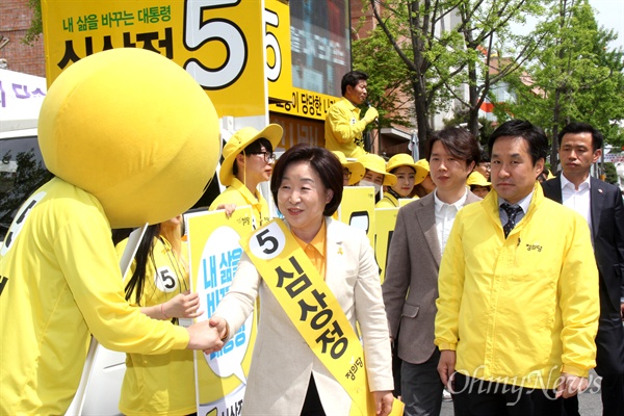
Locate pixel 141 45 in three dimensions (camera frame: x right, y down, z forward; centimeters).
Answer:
(-133, -127, 514)

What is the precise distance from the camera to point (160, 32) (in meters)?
5.07

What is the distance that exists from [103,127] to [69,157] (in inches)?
5.6

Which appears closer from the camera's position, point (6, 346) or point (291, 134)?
point (6, 346)

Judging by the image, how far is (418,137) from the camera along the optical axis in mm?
15133

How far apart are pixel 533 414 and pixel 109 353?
218 centimetres

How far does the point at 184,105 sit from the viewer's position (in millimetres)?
2082

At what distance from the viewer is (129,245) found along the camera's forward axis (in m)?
2.34

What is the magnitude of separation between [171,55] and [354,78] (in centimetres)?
300

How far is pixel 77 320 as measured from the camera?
1971 mm

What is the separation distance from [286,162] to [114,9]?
10.5 ft

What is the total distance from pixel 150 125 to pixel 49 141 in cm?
31

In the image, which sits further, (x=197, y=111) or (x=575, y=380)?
(x=575, y=380)

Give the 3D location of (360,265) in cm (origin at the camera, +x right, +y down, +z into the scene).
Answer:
(20, 24, 271)

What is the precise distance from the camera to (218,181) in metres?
4.36

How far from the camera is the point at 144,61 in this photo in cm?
207

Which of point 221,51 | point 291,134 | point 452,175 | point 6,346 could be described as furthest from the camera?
point 291,134

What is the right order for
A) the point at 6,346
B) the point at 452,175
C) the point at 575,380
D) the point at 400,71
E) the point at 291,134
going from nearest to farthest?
the point at 6,346 → the point at 575,380 → the point at 452,175 → the point at 291,134 → the point at 400,71

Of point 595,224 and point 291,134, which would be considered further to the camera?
point 291,134

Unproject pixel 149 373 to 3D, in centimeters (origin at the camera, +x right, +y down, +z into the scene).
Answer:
(-72, 74, 292)

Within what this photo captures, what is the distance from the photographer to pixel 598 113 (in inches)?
1057

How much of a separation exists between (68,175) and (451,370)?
2.03 meters

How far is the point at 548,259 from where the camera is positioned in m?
2.90
